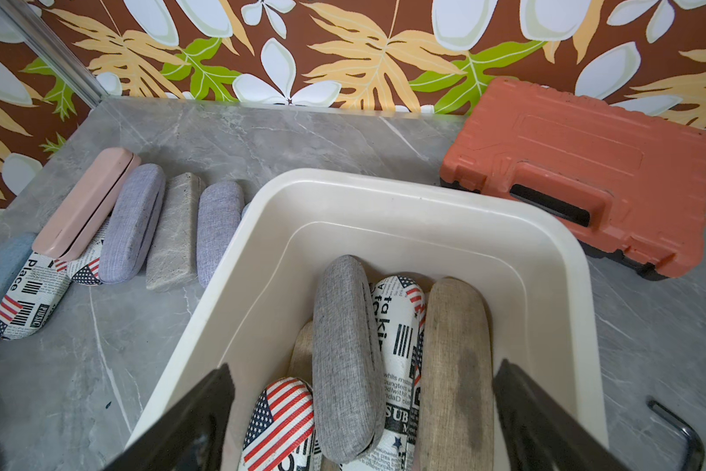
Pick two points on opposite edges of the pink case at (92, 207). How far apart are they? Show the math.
Actual size ≈ 6.3 cm
Edge pixels: (69, 192), (106, 217)
Size in the image = √((106 − 69)² + (217 − 192)²) = 45 px
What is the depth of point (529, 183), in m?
0.361
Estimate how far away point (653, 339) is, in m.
0.300
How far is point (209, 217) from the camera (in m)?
0.400
